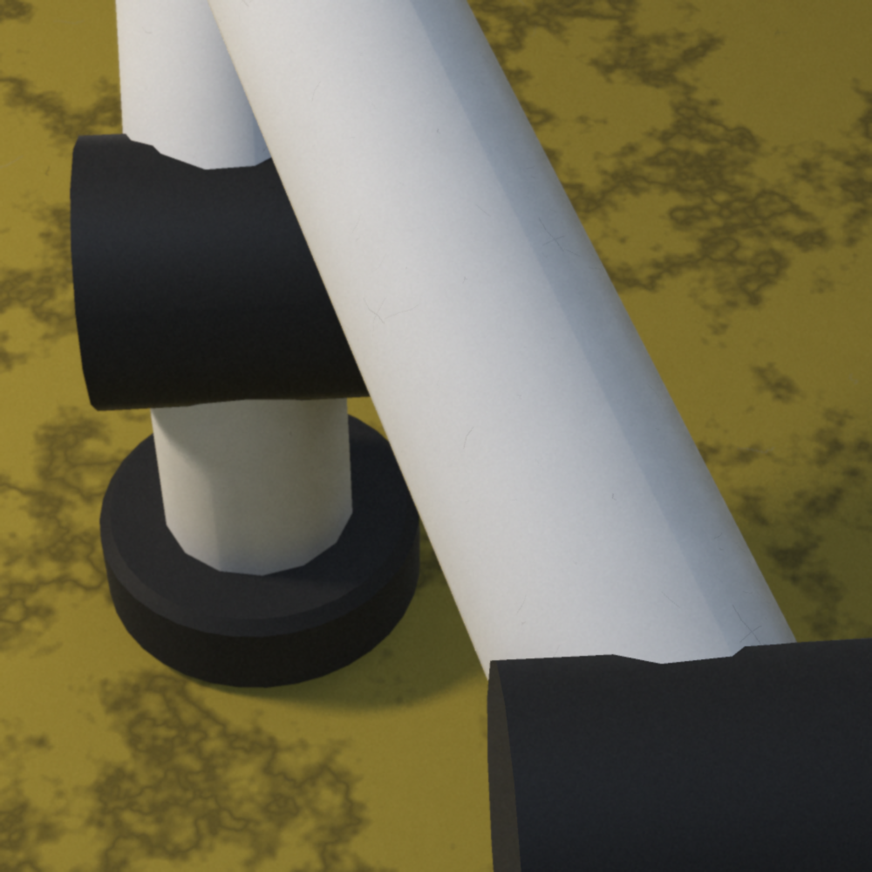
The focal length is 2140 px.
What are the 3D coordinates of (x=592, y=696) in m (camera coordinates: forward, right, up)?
(0.408, 0.030, -0.049)

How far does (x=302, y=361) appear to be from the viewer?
0.615 metres

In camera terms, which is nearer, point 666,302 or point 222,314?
point 222,314

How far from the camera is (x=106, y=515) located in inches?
28.22

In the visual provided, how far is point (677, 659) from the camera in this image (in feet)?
1.379

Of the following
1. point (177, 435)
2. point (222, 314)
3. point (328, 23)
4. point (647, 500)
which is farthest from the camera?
point (177, 435)

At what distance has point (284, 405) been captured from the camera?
0.645 meters

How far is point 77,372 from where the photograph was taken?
31.94 inches

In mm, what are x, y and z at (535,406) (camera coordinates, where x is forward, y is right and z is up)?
(457, 21, 6)

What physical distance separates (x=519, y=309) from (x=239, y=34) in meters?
0.131

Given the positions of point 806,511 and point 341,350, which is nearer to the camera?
point 341,350

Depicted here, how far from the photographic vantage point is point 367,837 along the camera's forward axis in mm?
669

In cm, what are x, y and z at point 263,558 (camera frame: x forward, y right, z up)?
(69.1, -5.6, -4.0)

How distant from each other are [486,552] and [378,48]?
139mm

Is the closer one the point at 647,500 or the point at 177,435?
the point at 647,500

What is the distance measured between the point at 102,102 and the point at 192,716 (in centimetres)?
33.2

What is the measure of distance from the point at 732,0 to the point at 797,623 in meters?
0.362

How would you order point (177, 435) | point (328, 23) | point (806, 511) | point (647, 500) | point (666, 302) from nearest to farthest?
point (647, 500) → point (328, 23) → point (177, 435) → point (806, 511) → point (666, 302)

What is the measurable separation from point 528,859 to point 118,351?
0.867ft

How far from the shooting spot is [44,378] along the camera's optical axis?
80.9cm

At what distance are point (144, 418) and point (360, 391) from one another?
182 mm

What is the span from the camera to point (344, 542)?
2.318 ft

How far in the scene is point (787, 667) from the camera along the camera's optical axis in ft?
1.365
